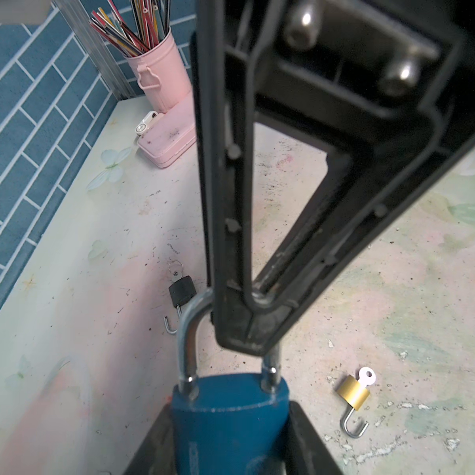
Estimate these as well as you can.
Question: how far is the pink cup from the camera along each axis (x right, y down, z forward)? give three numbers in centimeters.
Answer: [-12.3, -30.9, 46.5]

